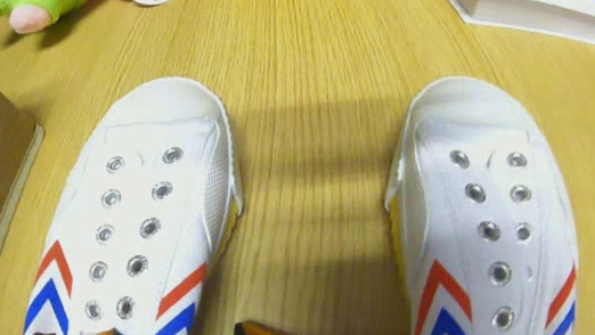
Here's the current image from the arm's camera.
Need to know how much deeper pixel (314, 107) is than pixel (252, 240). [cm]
4.2 cm.

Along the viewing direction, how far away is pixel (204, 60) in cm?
25.5 cm.

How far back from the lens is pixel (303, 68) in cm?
23.3 cm.

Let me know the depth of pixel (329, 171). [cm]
18.8 cm.

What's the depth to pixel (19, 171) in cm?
20.6 cm.

